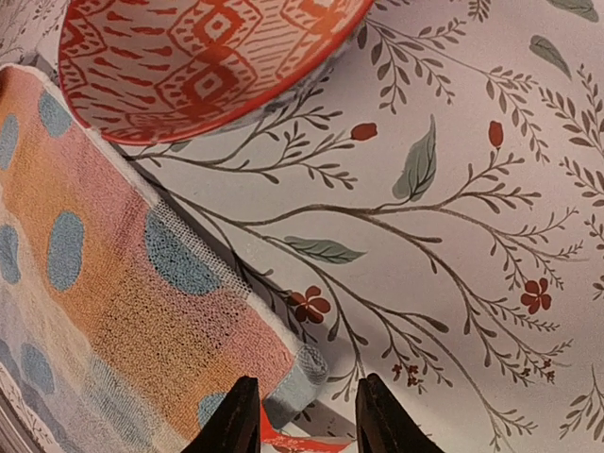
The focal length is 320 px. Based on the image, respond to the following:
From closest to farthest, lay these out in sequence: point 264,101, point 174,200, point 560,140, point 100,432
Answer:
point 264,101 → point 560,140 → point 174,200 → point 100,432

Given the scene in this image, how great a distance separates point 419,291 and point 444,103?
0.07 m

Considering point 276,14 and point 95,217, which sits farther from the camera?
point 95,217

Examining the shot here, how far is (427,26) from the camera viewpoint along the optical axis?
104 mm

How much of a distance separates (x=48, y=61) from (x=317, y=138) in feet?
0.69

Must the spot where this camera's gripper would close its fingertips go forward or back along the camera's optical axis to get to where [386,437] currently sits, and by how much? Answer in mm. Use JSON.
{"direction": "back", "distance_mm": 31}

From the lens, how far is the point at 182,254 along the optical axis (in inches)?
5.25

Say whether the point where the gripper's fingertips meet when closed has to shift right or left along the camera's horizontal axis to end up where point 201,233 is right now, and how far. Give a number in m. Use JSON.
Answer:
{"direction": "left", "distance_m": 0.044}

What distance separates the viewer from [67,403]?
168 mm

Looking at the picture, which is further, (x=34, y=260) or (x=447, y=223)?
(x=34, y=260)

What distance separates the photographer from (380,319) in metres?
0.11

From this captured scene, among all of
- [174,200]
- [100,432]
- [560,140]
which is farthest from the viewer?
[100,432]

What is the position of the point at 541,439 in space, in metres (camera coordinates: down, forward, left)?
(0.099, 0.097, -0.110)

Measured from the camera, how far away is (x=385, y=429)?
64mm

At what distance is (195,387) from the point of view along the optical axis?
13.5 cm

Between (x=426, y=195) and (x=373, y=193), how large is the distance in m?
0.02

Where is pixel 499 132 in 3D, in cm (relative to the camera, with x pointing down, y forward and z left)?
(-3.4, 10.0, -7.3)

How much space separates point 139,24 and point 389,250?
0.14 m

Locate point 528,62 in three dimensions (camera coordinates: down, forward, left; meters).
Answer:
(-0.064, 0.095, -0.090)

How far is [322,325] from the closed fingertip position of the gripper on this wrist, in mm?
30

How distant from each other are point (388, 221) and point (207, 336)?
3.57 inches

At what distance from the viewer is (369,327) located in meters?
0.12

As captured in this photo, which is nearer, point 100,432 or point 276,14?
point 276,14

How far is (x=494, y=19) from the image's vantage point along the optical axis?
9.7 centimetres

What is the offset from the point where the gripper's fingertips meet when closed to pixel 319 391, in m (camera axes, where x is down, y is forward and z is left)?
(0.016, 0.027, -0.005)

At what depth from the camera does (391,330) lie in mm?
113
